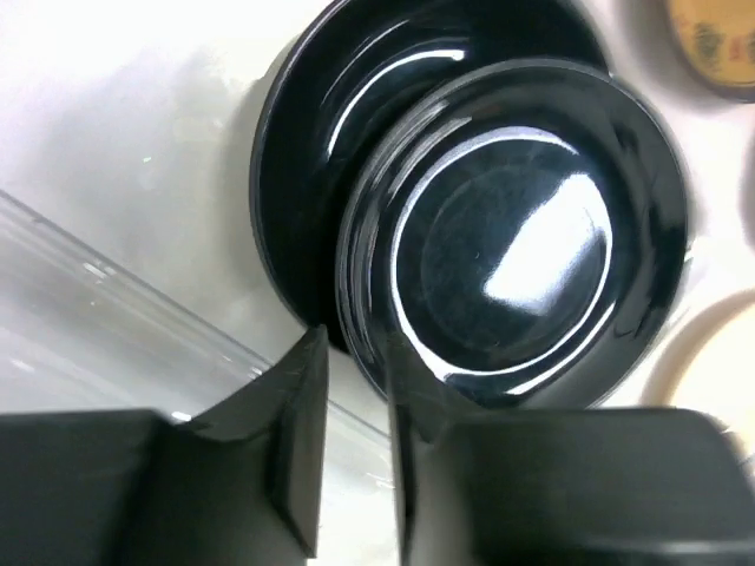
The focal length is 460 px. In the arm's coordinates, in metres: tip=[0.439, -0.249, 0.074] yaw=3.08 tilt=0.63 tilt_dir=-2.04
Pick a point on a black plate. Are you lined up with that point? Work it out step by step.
Black plate: pixel (514, 229)
Going straight down, the gripper lands at: (348, 319)
Offset right in the picture ≈ 0.073 m
Offset up in the picture ≈ 0.027 m
Picture right, in the arm's axes = (cos(yaw), sin(yaw)) = (cos(3.08), sin(3.08)) = (-0.998, 0.062)
Picture up, in the arm's axes = (-sin(yaw), cos(yaw)) = (-0.062, -0.998)
Move = offset right × picture right + offset up × picture up = 0.073 × (-0.998, 0.062) + 0.027 × (-0.062, -0.998) = (-0.075, -0.022) m
Target = tip + move = (0.439, -0.249) + (-0.075, -0.022) = (0.364, -0.271) m
Distance to move = √((-0.075)² + (-0.022)²) = 0.078 m
Lined up (within 0.02 m)? 0.078 ≥ 0.02, so no
